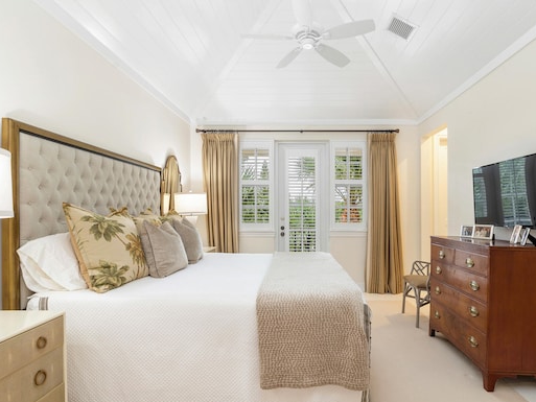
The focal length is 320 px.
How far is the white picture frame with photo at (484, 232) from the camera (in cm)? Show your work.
Edges: (472, 232), (494, 232)
Physical size: about 18.9 cm
Size in pixels = 494 - 472 = 22 px
Distance = focal length * physical size / size in pixels = 320 * 18.9 / 22 = 274.9 cm
